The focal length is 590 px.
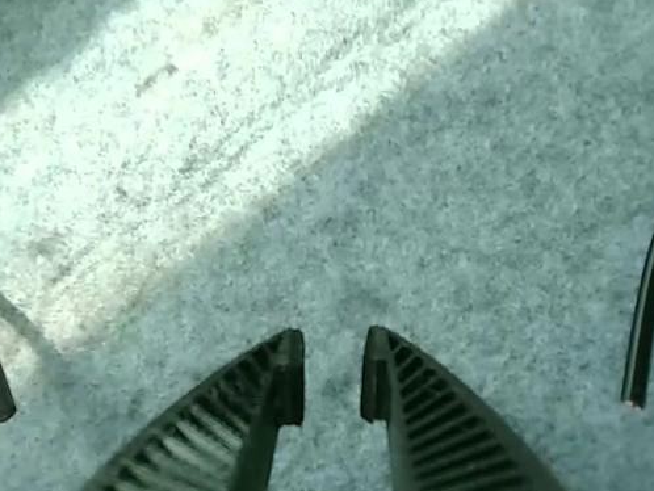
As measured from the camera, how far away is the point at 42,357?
178mm

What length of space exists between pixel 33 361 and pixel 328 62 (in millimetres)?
124

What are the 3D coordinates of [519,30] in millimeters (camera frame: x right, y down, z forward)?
(55, -61, 166)

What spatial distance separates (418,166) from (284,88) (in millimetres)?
48

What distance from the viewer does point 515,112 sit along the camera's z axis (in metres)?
0.16

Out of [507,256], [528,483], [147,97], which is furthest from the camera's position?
[147,97]

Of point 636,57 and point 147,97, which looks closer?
point 636,57

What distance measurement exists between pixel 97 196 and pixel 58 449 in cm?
7.4

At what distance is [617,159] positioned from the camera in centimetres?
15.1

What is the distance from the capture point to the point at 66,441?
17.0 centimetres

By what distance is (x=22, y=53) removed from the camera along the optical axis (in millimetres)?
206

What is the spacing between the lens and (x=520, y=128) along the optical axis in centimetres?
16.0

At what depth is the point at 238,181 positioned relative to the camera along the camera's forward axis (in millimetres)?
176

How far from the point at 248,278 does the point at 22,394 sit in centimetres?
7.4

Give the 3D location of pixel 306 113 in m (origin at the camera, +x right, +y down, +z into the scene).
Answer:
(-0.006, -0.039, 0.176)

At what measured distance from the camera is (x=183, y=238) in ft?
0.58

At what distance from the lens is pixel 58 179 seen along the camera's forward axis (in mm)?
191

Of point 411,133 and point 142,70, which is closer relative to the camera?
point 411,133

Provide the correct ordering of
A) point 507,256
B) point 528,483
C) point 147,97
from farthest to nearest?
point 147,97, point 507,256, point 528,483

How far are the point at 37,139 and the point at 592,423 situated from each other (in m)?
0.18

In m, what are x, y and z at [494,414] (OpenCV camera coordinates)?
(0.028, 0.029, 0.100)

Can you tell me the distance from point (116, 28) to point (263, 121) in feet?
0.21
